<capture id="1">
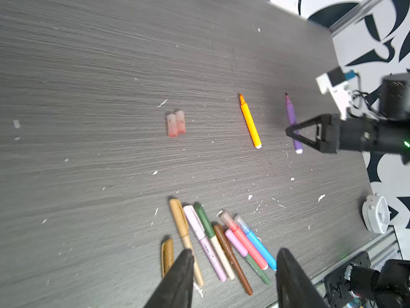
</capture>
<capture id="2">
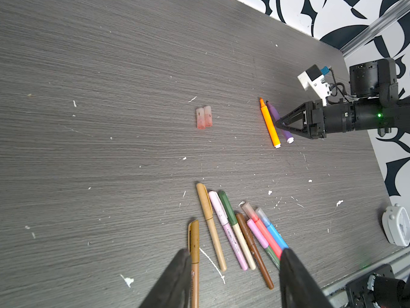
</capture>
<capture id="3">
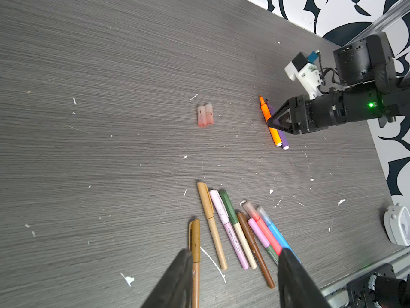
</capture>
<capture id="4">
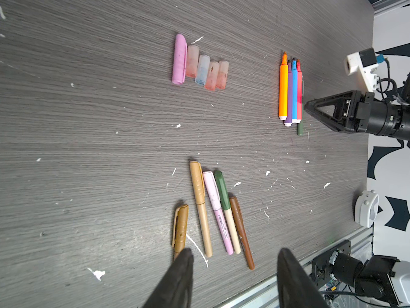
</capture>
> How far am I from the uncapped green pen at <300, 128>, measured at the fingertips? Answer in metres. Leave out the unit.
0.389
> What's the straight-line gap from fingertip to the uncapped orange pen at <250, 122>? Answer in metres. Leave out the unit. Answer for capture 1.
0.371
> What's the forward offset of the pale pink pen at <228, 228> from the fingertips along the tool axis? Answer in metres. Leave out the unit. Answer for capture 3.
0.188
